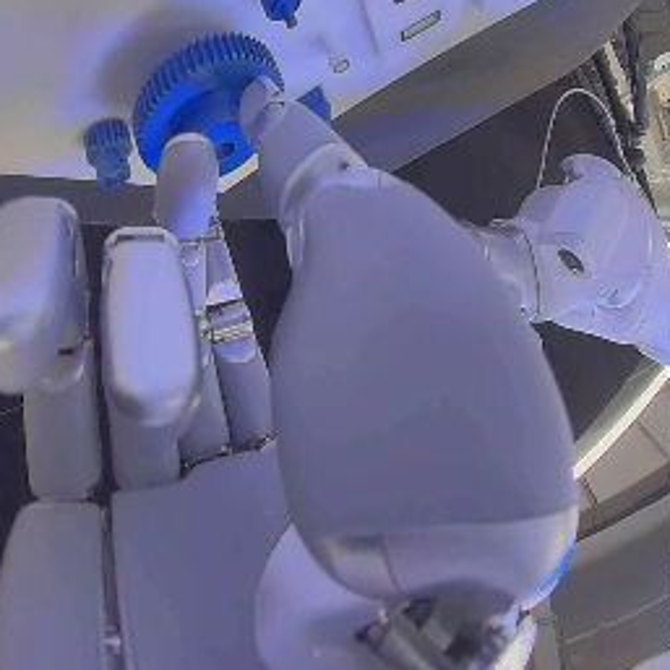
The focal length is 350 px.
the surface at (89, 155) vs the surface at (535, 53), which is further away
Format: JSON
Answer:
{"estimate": "surface at (535, 53)"}
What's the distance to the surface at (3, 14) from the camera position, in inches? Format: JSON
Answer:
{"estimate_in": 1.9}
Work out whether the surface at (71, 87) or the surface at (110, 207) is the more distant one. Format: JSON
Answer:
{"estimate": "surface at (110, 207)"}
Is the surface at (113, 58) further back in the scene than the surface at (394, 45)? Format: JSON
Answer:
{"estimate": false}
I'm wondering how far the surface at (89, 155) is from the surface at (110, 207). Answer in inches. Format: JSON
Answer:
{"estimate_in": 3.9}
